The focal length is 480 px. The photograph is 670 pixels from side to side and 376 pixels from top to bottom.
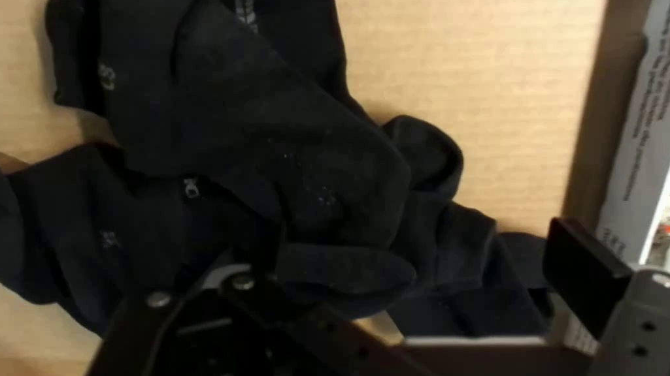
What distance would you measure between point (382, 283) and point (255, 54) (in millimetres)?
117

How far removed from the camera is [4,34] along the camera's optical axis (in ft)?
0.72

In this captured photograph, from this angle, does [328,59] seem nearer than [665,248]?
Yes

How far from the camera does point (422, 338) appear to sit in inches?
11.12

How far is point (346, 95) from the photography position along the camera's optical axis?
0.21 metres

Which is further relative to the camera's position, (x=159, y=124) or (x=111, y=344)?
(x=159, y=124)

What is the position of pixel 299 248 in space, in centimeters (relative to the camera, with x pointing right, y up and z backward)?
(-1.7, -2.8, -22.4)

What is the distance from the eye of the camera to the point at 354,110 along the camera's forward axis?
20.8 centimetres

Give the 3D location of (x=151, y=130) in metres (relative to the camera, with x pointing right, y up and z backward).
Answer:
(-0.081, 0.026, -0.211)

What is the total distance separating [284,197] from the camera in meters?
0.23

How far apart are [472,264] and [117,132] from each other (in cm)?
17.6

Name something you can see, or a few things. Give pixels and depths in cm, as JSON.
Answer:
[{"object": "black cloth", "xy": [249, 117], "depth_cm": 20.5}]

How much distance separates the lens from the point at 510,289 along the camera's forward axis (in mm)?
244

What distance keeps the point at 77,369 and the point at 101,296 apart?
11.9 cm

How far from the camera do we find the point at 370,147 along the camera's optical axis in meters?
0.20

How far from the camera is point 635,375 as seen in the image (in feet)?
0.25

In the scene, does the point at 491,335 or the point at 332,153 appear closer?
the point at 332,153

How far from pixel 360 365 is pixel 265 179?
15.2cm
